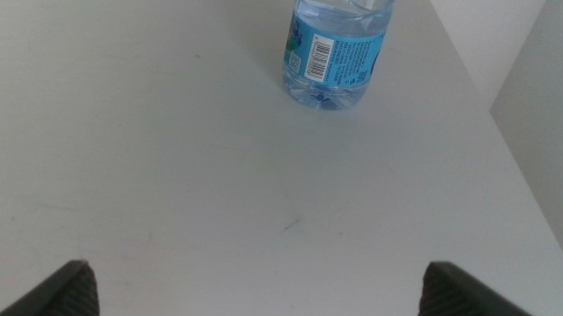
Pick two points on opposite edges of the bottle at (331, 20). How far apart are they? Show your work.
Physical span ≈ 6.1 cm
Opposite edges: (294, 13), (384, 31)
Span in pixels = √((384 - 294)² + (31 - 13)²) = 92 px
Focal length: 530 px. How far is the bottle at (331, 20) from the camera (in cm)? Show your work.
Distance from the camera = focal length × physical span / span in pixels = 530 × 6.1 / 92 = 35.1 cm
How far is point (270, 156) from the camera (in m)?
0.35
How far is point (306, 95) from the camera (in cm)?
38.7
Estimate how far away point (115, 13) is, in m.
0.46
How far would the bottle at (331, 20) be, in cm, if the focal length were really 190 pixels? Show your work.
Distance from the camera = focal length × physical span / span in pixels = 190 × 6.1 / 92 = 12.6 cm
